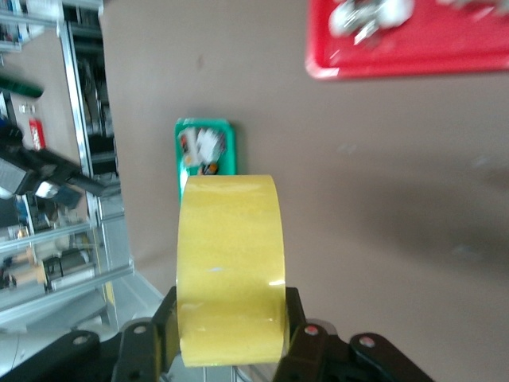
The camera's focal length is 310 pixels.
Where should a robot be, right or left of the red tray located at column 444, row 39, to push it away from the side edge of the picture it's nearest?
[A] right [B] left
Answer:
[A]
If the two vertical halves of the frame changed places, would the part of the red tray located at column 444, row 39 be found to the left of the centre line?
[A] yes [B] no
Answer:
[A]
